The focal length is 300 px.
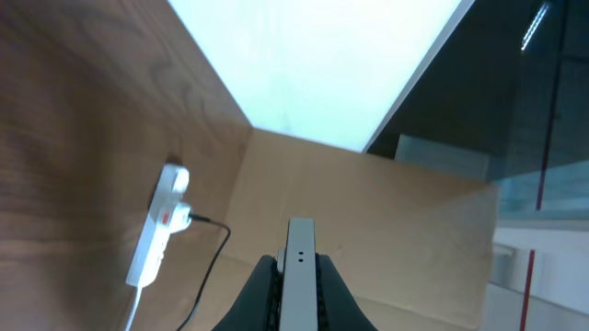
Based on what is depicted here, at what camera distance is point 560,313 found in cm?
237.4

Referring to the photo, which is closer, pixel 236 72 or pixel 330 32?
pixel 330 32

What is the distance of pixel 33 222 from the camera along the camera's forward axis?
29.8cm

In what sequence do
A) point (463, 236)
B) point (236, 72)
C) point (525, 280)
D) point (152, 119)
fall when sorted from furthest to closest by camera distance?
point (525, 280), point (463, 236), point (236, 72), point (152, 119)

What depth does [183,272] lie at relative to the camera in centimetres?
71.9

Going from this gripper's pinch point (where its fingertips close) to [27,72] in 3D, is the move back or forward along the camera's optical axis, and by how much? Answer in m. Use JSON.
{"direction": "forward", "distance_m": 0.161}

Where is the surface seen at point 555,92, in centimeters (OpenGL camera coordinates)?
(193.5, 55.0, -221.6)

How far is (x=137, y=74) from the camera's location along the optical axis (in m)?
0.39

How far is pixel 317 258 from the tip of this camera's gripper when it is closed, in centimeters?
1.2

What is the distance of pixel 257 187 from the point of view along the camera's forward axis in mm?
938

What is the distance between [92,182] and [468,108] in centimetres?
214.2

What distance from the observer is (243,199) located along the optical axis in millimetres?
933

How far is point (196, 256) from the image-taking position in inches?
30.59

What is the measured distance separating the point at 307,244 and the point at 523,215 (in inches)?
103.99

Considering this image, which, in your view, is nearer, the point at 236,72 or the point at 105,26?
the point at 105,26

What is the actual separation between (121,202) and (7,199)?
6.22 inches

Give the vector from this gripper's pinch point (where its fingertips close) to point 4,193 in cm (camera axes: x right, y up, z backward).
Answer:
(-25.9, 0.9, -16.8)

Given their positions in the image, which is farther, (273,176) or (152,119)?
(273,176)

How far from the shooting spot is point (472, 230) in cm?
83.8

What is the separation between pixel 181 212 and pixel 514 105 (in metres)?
2.48

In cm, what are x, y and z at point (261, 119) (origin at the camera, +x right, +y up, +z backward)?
(-10.3, 13.7, -87.8)

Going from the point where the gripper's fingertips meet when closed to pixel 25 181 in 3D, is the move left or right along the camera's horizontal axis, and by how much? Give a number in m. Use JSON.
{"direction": "left", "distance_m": 0.256}

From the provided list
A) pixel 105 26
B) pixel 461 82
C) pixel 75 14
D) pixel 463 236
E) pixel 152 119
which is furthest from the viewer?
pixel 461 82

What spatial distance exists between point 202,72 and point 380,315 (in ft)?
2.53

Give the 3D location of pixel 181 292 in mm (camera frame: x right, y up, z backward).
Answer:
(-288, -317, -741)

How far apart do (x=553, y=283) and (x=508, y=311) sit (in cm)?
41.0

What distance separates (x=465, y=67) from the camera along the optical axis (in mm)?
1918
